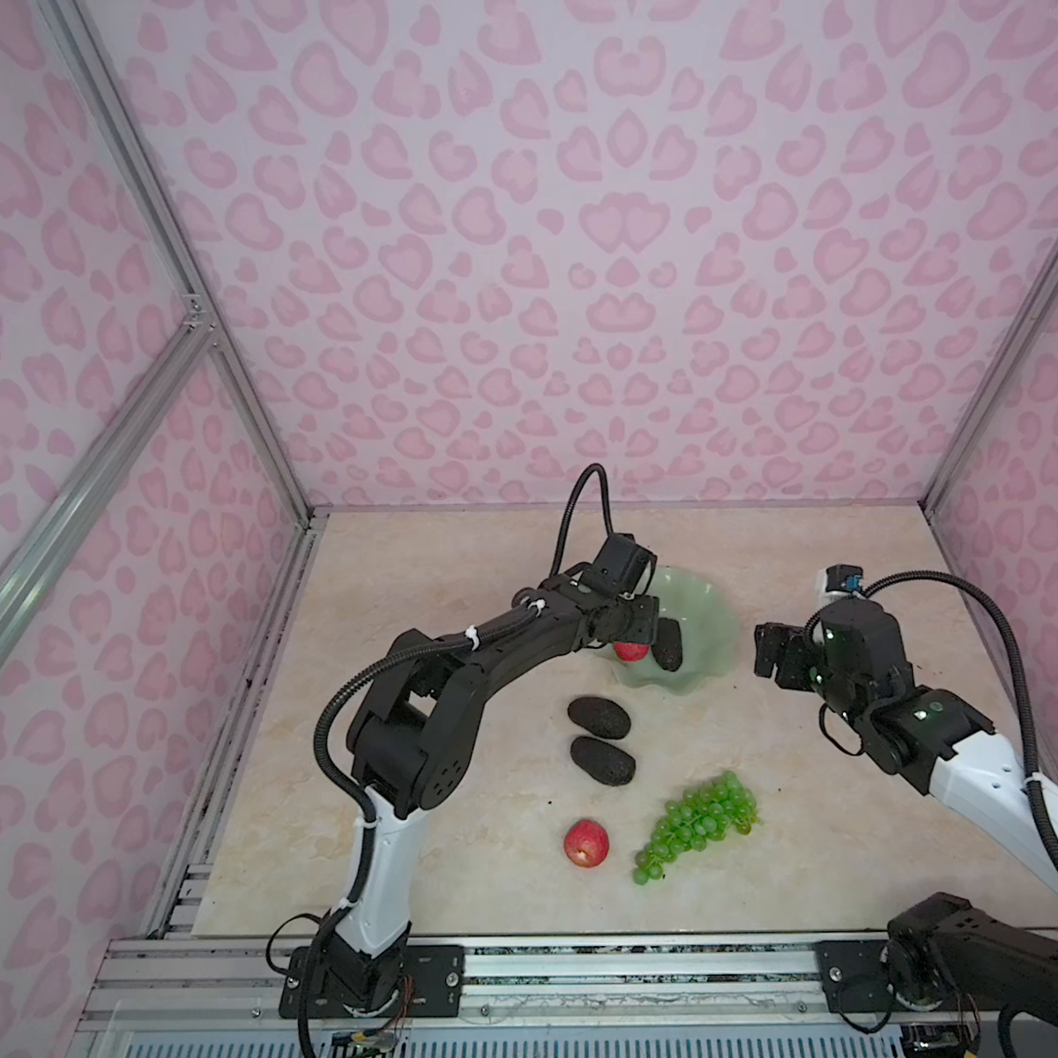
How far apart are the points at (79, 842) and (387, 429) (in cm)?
70.9
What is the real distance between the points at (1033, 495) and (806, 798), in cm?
58.6
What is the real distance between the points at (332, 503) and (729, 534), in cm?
75.3
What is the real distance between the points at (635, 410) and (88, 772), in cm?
89.4
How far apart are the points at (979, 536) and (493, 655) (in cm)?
96.3
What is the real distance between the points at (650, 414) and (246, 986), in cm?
96.4
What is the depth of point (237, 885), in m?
0.823
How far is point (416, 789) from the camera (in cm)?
53.4
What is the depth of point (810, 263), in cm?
93.3
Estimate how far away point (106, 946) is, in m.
0.778
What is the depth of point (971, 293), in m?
0.958
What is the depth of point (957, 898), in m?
0.674
